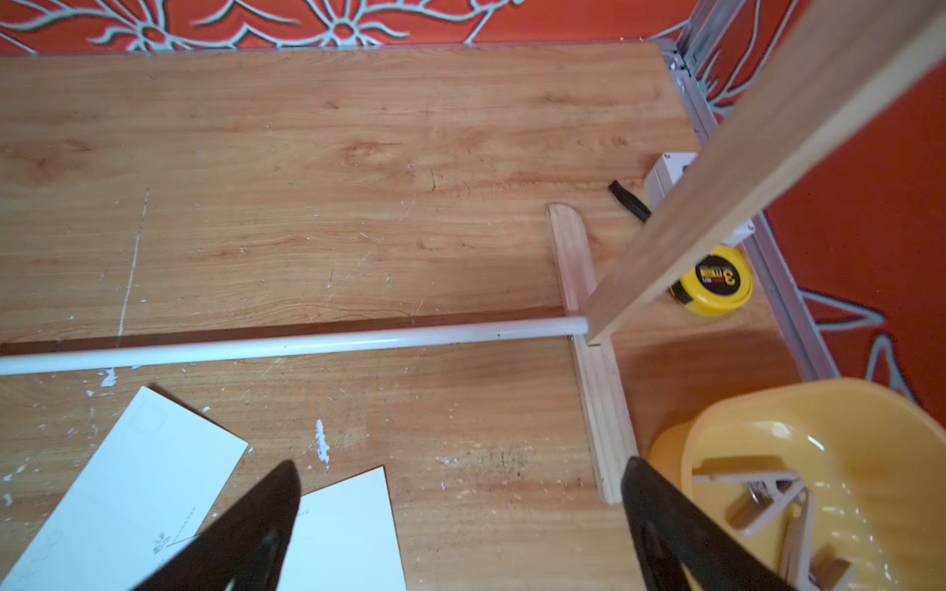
> Tell me how much farther the gripper must advance to line up with the yellow tape measure at (713, 279). Use inches. Leave out the unit.
7.0
